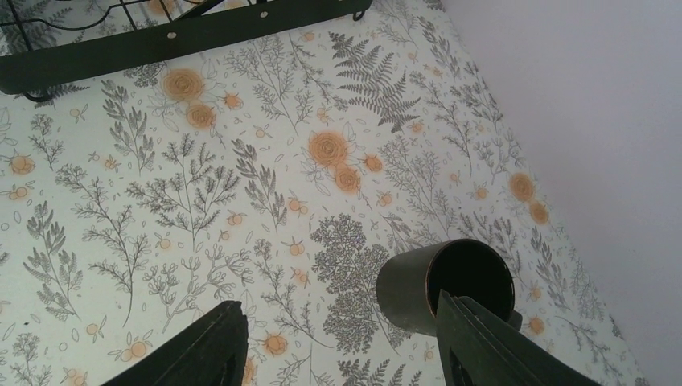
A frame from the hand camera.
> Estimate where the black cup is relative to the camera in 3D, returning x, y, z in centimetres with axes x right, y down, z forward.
(11.2, 6.8, 32.7)
